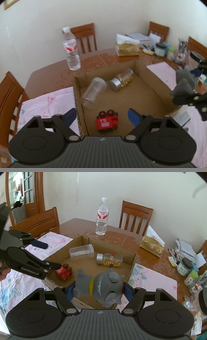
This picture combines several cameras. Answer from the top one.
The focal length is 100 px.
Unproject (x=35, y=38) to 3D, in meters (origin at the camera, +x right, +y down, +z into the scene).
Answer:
(-0.808, -0.589, 0.846)

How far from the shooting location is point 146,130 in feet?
0.225

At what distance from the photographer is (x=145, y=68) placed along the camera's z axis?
0.308 m

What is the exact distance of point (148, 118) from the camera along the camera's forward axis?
8.7 cm

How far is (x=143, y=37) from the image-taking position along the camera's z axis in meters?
1.092

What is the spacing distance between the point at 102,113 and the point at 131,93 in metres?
0.132

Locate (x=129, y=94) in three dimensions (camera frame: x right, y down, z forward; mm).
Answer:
(88, 26, 306)

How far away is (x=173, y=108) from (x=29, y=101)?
0.534 metres

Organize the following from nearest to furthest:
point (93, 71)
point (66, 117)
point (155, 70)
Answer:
point (66, 117) < point (93, 71) < point (155, 70)

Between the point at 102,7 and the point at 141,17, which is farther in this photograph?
the point at 141,17

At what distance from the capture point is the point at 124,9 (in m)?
0.966

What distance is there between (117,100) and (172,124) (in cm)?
22.7

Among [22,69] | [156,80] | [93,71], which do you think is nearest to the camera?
[156,80]

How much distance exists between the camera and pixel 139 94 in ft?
0.968

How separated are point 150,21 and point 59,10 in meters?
1.287

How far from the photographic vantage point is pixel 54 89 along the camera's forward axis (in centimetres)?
38.1

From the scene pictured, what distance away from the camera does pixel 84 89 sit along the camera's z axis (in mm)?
342

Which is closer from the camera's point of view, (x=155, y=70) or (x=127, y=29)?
(x=155, y=70)

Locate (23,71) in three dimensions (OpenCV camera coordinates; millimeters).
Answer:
(-1121, -227, 1017)

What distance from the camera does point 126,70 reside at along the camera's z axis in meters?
0.331

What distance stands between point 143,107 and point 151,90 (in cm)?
7.6

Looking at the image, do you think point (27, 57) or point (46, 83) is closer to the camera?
point (46, 83)

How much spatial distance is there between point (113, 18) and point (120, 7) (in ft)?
0.688
